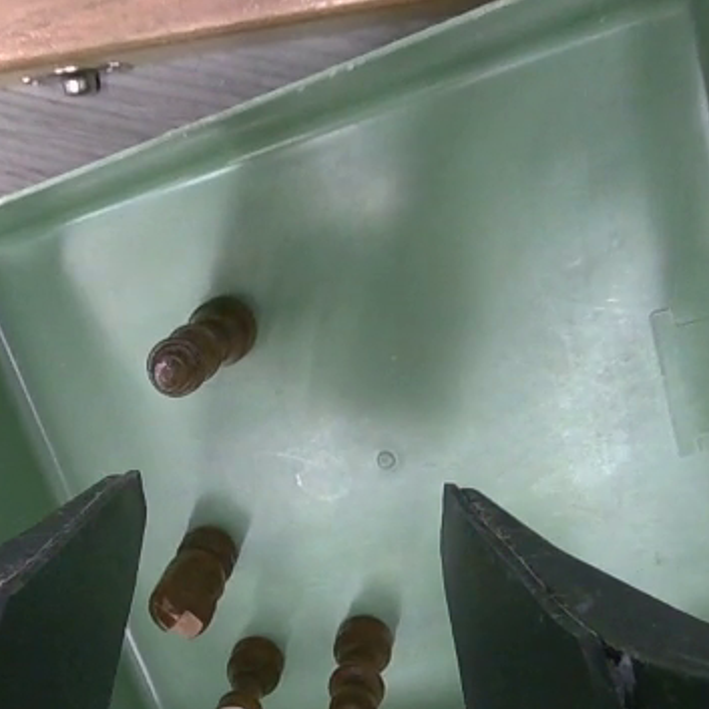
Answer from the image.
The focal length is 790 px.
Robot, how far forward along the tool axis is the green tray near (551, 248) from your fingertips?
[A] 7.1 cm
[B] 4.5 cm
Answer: [A]
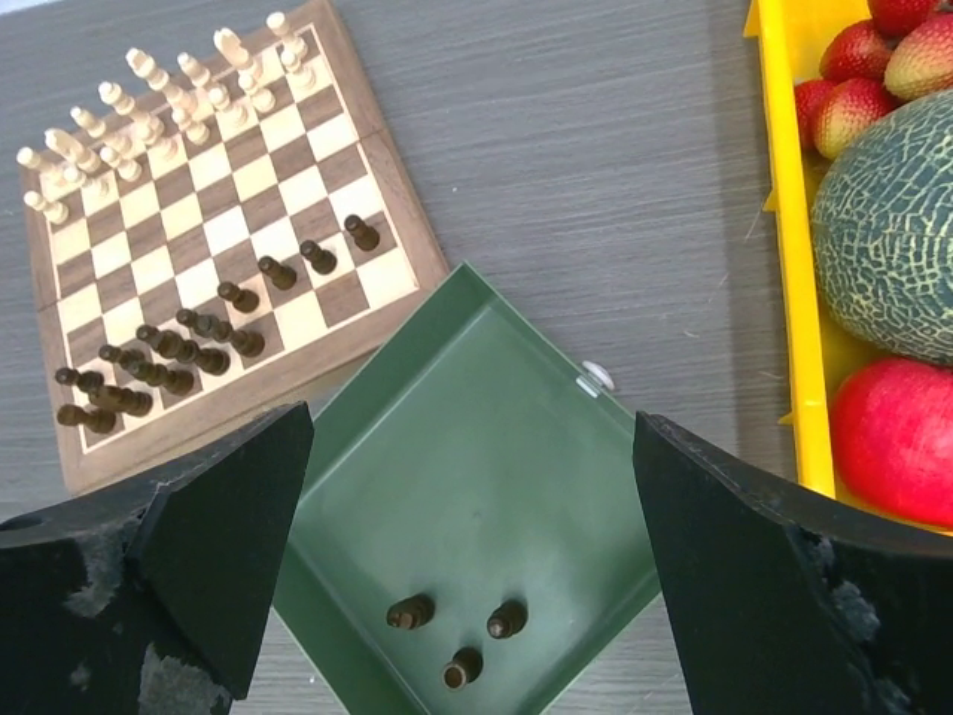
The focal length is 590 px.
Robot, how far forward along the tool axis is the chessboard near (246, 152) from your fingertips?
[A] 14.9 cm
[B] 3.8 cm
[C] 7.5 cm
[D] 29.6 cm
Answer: [D]
